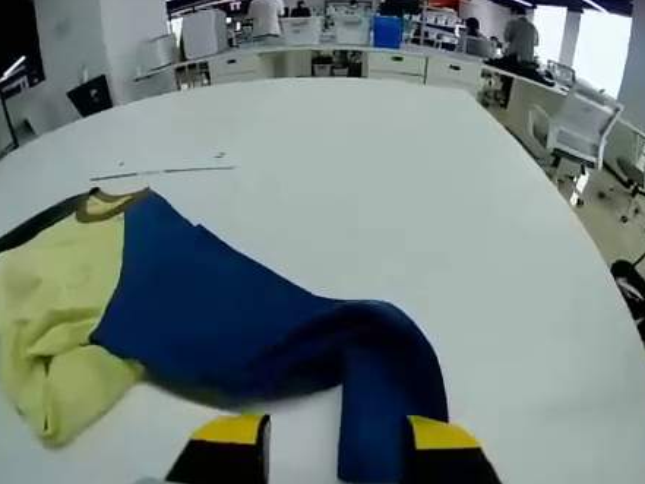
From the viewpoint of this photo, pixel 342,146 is 42 cm away.
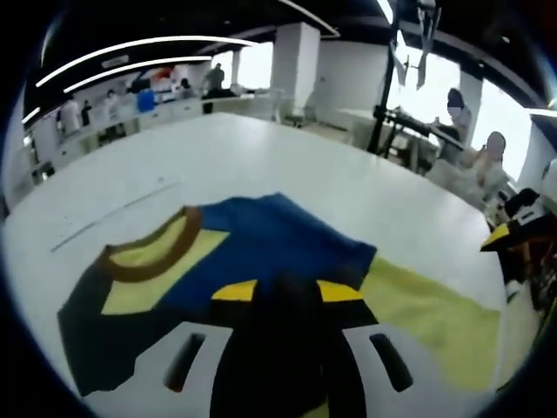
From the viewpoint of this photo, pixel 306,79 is 356 cm away.
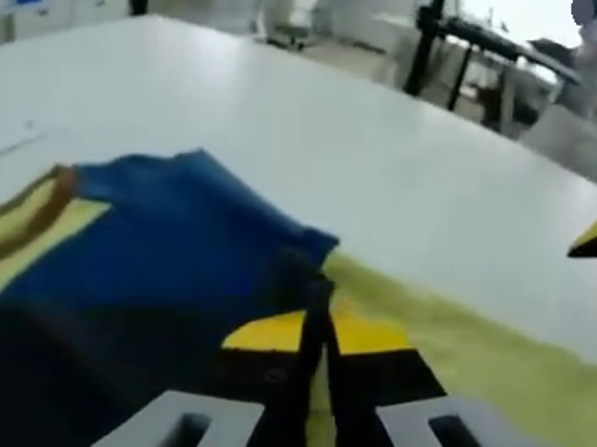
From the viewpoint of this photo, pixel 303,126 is 35 cm away.
